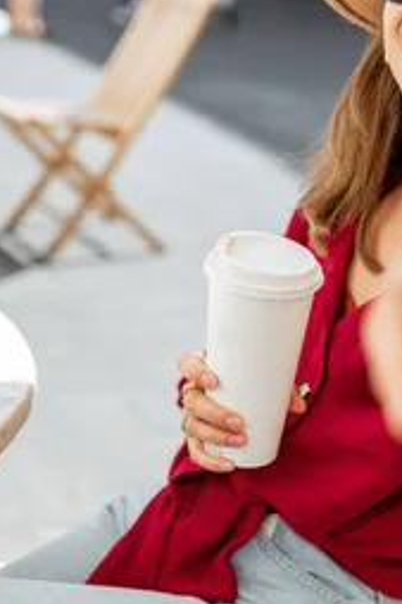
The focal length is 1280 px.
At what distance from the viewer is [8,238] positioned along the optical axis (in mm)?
5220

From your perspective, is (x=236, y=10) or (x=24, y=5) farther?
(x=236, y=10)

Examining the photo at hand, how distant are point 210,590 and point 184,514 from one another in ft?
0.34

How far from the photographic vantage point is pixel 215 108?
338 inches

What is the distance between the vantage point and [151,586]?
1.55 meters

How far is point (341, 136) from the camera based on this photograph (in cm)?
175

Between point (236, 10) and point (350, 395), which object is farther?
point (236, 10)

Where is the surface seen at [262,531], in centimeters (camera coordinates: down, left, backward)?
(26, -7, -151)

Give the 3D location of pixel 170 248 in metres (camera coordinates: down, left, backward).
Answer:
(-0.22, 0.13, -5.30)

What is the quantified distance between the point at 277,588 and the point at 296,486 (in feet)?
0.38

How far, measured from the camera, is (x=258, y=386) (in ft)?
4.37

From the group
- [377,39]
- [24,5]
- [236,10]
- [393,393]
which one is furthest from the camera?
[236,10]

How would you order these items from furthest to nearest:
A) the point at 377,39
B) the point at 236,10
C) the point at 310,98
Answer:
the point at 236,10
the point at 310,98
the point at 377,39

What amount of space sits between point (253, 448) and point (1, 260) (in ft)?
12.1

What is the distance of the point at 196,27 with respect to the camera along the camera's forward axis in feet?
16.2

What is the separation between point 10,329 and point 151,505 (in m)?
0.32

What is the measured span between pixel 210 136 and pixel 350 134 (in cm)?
589

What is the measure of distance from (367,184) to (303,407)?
1.22ft

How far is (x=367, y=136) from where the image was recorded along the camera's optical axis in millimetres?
1721

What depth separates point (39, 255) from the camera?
504cm

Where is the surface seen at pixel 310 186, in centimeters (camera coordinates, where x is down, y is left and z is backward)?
(-16, -15, -181)

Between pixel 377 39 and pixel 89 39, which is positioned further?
pixel 89 39

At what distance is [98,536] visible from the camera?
5.79 ft
